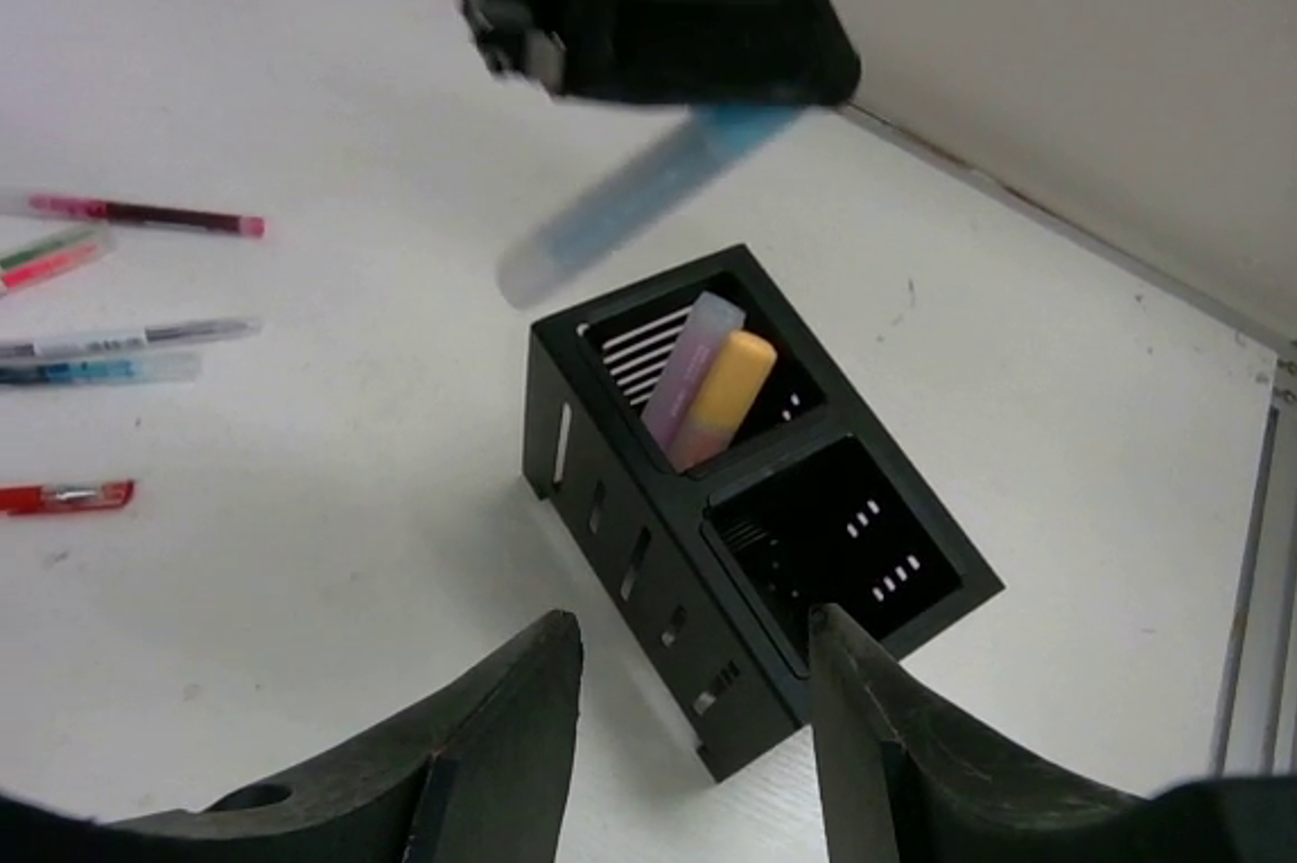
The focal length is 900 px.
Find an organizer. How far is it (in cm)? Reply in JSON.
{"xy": [717, 554], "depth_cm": 32.8}
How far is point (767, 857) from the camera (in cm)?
41.3
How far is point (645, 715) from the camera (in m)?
0.428
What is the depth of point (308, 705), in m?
0.395
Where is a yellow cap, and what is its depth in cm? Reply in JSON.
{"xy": [744, 362], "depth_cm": 37.7}
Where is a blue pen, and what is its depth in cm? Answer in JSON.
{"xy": [175, 367], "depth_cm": 44.4}
